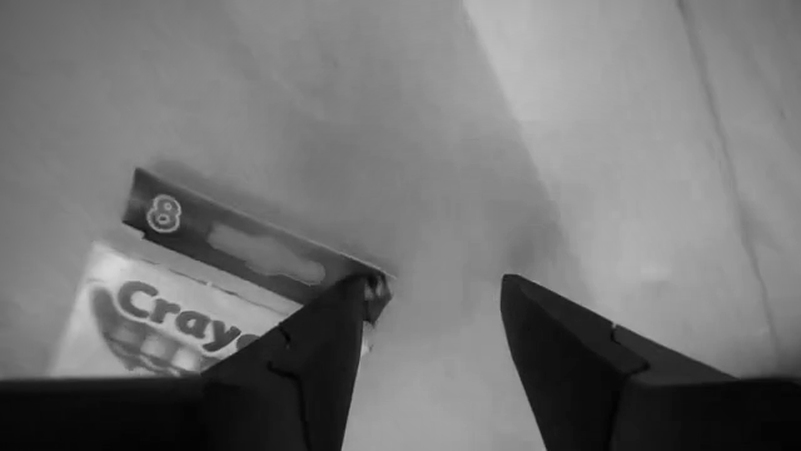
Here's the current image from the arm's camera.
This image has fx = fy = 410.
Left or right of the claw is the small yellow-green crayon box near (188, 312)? left
